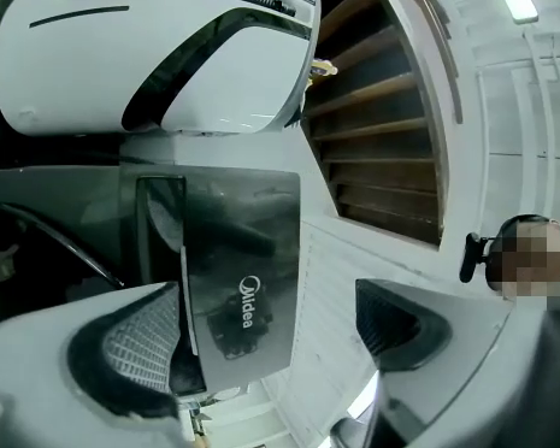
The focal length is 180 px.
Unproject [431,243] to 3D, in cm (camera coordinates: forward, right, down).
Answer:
(136.7, 131.7, 21.4)

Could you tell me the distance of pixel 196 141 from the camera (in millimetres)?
1350

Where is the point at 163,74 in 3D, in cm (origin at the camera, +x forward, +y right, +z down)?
(25.0, -23.7, -29.7)

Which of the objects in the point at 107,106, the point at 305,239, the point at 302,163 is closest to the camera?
the point at 107,106

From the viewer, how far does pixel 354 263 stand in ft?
7.541

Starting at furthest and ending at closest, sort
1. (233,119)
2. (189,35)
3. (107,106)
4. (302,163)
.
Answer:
1. (302,163)
2. (233,119)
3. (107,106)
4. (189,35)

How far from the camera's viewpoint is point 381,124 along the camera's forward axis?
107.1 cm

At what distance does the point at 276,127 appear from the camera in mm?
555

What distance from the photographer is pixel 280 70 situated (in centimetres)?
34.5

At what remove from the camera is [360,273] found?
2218mm

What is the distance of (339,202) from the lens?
86.18 inches

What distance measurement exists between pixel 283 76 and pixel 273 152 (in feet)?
4.495

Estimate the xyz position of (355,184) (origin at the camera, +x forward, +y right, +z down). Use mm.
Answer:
(1775, 782, -385)

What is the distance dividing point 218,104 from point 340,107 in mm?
1371

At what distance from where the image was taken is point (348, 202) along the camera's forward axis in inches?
79.17

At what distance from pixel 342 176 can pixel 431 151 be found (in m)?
0.981

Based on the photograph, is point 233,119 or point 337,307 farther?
point 337,307

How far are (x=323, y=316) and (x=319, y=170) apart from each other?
2.310 meters

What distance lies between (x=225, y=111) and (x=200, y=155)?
1.198 metres

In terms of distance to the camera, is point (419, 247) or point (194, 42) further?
point (419, 247)

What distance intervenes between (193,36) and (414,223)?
1931 millimetres

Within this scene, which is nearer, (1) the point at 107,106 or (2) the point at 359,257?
(1) the point at 107,106

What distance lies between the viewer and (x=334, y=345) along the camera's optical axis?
8.695 feet
